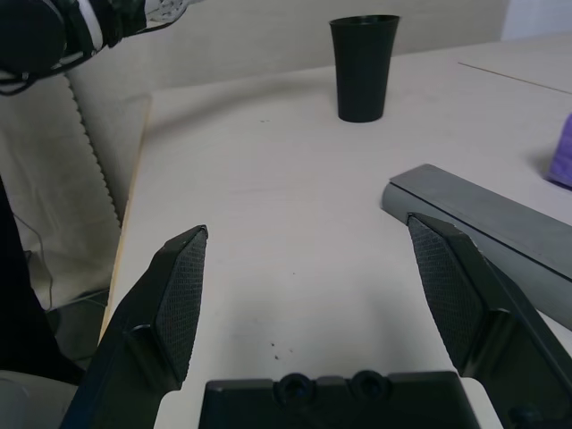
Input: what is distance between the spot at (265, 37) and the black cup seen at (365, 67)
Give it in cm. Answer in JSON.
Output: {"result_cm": 66.6}
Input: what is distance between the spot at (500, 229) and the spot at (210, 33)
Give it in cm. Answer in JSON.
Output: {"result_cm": 95.4}
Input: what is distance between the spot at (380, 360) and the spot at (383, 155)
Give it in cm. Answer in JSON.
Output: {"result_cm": 24.7}
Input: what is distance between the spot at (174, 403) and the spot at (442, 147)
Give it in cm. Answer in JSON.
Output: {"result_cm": 35.3}
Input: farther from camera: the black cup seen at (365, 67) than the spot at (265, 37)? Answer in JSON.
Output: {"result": false}
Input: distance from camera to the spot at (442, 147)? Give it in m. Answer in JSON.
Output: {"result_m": 0.383}
